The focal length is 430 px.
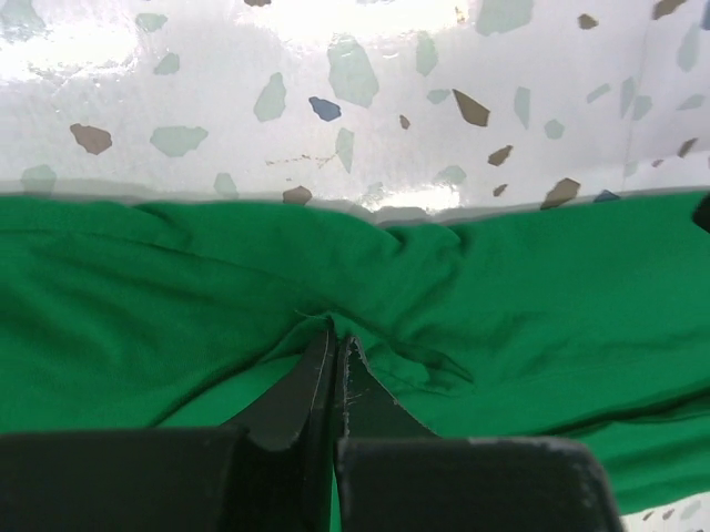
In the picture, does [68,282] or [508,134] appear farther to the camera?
[508,134]

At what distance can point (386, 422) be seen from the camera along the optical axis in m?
0.075

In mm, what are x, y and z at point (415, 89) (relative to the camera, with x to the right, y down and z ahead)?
(19, -63, 150)

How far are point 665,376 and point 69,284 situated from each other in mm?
287

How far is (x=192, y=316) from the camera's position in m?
0.147

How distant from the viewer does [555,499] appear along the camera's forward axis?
0.099ft

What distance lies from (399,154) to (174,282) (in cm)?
9.0

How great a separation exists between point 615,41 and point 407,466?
187 millimetres

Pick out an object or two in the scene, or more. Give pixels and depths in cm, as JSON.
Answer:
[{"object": "green t-shirt", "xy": [533, 288], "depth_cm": 18.3}]

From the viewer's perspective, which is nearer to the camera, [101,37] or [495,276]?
[101,37]

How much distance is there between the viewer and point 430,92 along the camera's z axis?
0.497 feet

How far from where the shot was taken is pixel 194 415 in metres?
0.157

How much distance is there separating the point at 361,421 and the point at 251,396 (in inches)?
3.70

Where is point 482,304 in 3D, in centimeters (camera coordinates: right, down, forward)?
(4.9, 1.4, 17.6)

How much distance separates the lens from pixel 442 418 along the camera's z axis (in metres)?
0.204

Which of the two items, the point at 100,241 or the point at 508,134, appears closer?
the point at 100,241

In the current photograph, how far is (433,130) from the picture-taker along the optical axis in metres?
0.157

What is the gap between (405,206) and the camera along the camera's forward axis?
167 mm
